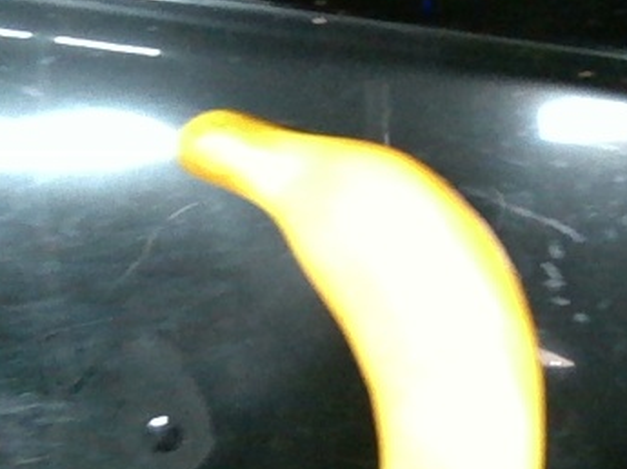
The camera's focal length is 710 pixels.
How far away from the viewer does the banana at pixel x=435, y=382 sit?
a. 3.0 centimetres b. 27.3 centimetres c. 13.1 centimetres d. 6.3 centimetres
c
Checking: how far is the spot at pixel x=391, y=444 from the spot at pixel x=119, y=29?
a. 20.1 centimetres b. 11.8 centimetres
b
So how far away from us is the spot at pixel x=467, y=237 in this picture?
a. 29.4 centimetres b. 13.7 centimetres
b
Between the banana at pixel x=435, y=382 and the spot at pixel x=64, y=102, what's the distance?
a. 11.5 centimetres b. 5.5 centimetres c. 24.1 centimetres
a
